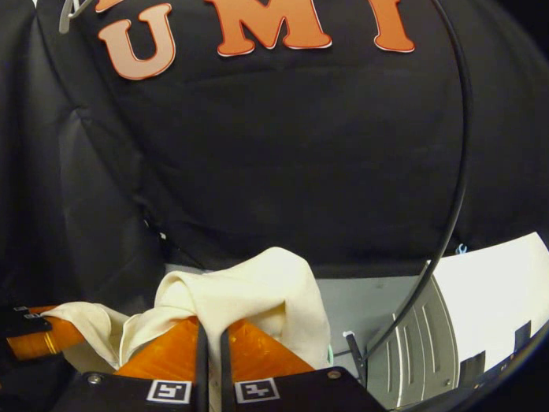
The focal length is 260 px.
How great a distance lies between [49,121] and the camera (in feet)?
1.883

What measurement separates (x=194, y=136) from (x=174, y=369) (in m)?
0.817

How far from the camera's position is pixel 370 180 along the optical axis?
83.2 centimetres

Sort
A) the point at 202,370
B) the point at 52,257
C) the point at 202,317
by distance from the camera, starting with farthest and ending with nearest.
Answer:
the point at 52,257 → the point at 202,317 → the point at 202,370

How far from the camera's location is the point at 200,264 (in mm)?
1070

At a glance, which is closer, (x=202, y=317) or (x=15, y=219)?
(x=202, y=317)

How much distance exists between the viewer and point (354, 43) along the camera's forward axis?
625 millimetres

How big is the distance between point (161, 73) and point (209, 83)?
0.176m

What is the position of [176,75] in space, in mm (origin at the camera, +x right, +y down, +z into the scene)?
(-288, -483, 665)

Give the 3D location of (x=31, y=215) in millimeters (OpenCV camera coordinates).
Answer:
(-882, 52, 604)

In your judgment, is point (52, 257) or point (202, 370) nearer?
point (202, 370)

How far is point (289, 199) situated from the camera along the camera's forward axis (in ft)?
2.903

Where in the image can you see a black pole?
[461, 168]

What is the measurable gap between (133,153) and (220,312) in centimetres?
93.2

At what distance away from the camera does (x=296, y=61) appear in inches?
25.61

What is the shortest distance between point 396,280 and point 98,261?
4.320ft

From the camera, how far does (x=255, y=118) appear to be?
2.440ft

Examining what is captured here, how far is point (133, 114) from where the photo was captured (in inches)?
29.15
